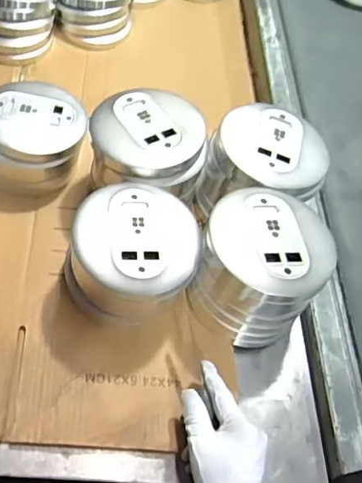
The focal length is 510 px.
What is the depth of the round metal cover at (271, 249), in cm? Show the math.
Edge pixels: (205, 242), (334, 242)
Physical size: about 13.0 cm
Size in pixels = 334 - 205 = 129 px
Depth = focal length * physical size / size in pixels = 510 * 13.0 / 129 = 51.4 cm
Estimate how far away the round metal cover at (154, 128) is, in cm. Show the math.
Edge pixels: (90, 133), (206, 133)
Physical size: about 13.7 cm
Size in pixels = 206 - 90 = 116 px
Depth = focal length * physical size / size in pixels = 510 * 13.7 / 116 = 60.2 cm
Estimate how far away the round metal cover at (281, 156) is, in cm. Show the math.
Edge pixels: (219, 128), (328, 167)
Physical size: about 13.7 cm
Size in pixels = sqrt((328 - 219)^2 + (167 - 128)^2) = 116 px
Depth = focal length * physical size / size in pixels = 510 * 13.7 / 116 = 60.2 cm
